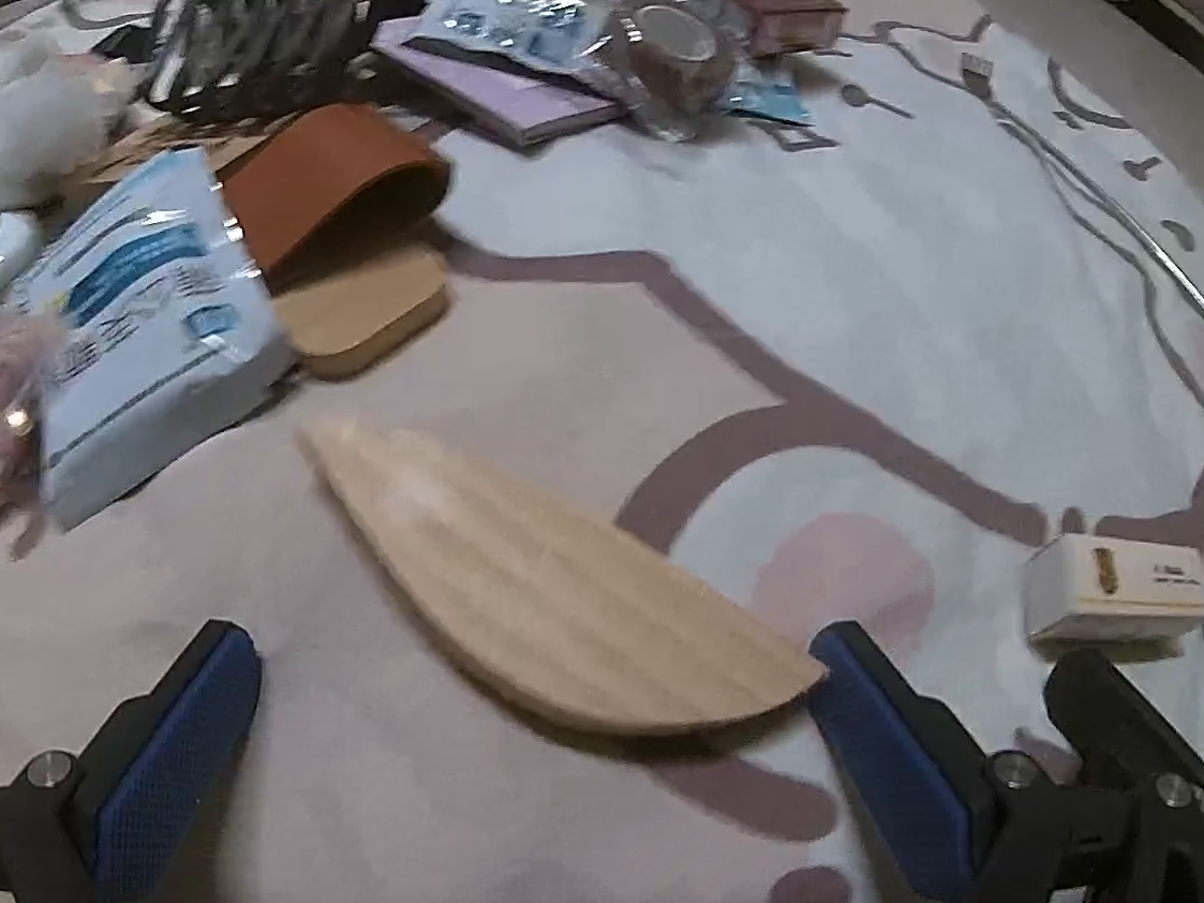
How much jaw opening does the light wooden board located at (541,600) require in cm? The physical width of the light wooden board located at (541,600) comes out to 3.2 cm.
What's the range from the camera to the light wooden board located at (541,600) in cm? The distance from the camera to the light wooden board located at (541,600) is 9.9 cm.
